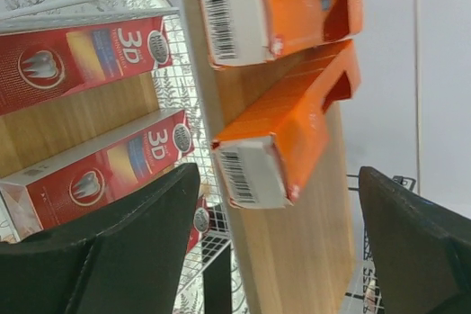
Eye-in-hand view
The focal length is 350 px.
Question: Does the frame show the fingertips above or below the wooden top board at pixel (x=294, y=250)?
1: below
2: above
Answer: 2

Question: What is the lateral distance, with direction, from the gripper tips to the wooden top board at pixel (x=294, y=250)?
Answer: 1.1 cm to the right.

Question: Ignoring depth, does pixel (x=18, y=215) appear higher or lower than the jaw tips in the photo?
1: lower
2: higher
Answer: 1

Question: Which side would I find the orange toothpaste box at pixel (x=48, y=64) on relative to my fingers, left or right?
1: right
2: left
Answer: 2

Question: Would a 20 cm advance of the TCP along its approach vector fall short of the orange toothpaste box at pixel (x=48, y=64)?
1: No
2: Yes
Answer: 1

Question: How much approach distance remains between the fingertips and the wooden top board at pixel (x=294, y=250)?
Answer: 0.9 cm.

